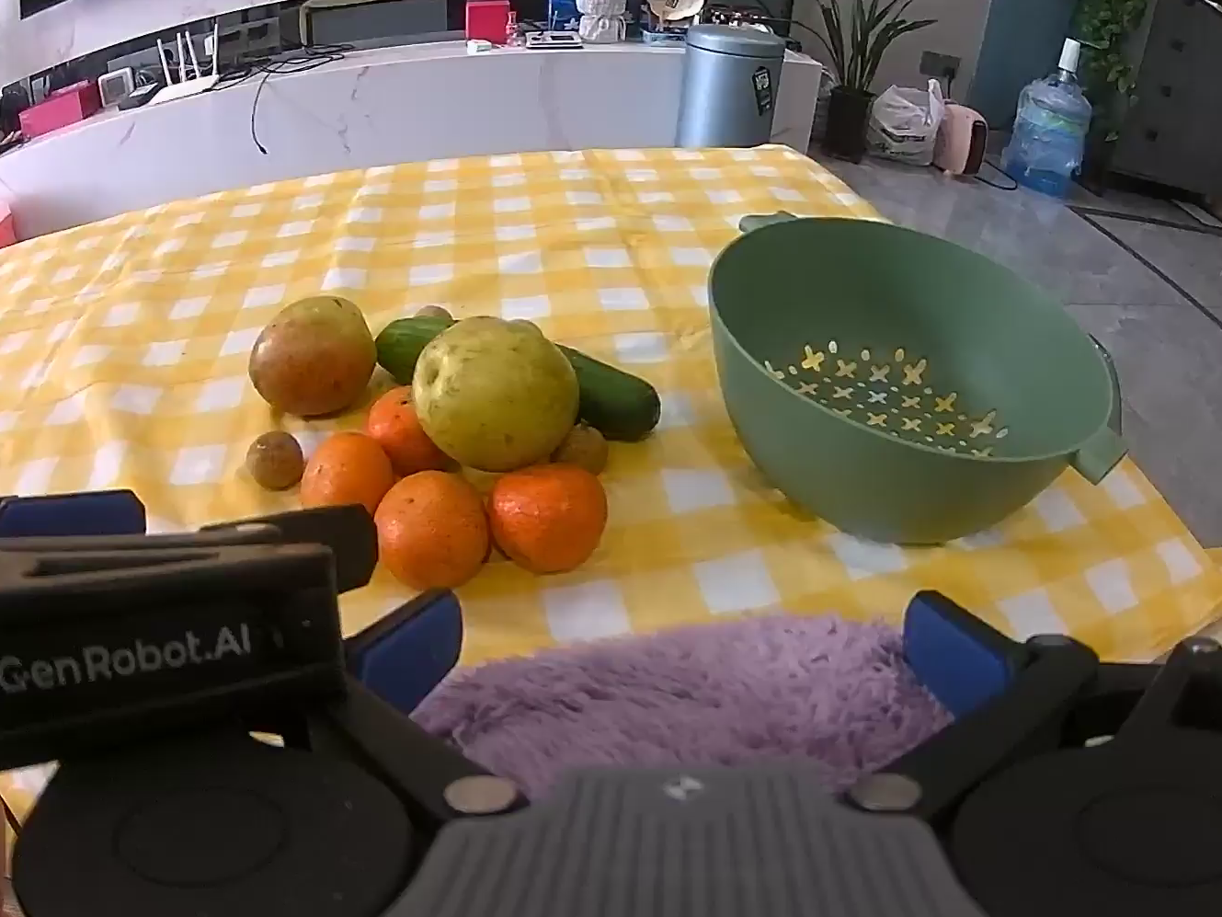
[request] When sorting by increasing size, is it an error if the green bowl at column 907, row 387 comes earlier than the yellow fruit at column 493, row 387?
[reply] Yes
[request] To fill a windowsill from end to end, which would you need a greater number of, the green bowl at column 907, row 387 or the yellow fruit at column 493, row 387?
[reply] The yellow fruit
